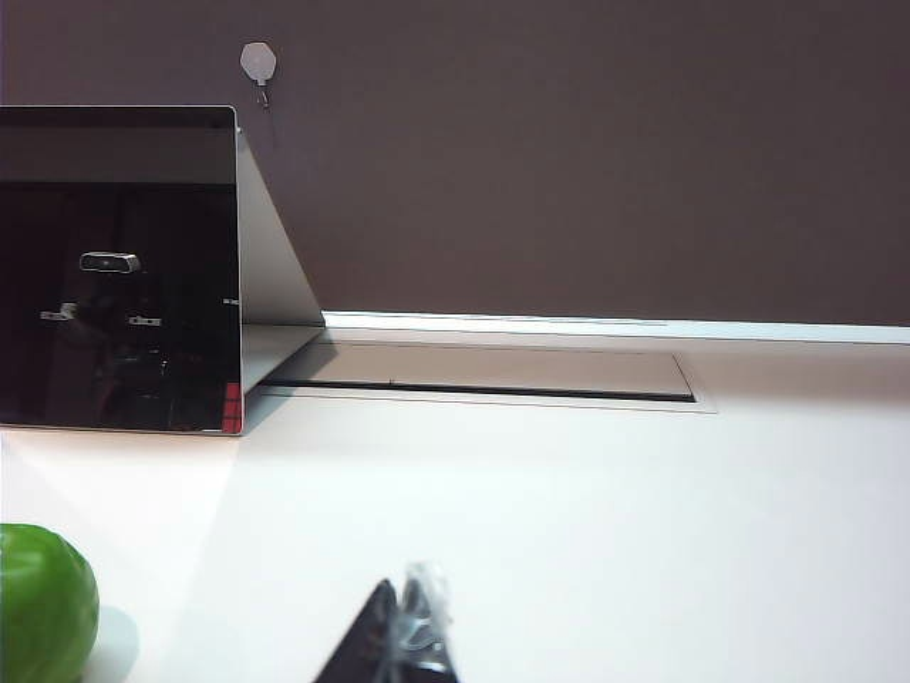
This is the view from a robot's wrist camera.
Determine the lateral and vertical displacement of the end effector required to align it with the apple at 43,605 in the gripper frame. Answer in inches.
Move the gripper 6.1 inches to the left and 5.4 inches down.
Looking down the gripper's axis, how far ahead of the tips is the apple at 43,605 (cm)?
9.3 centimeters forward.
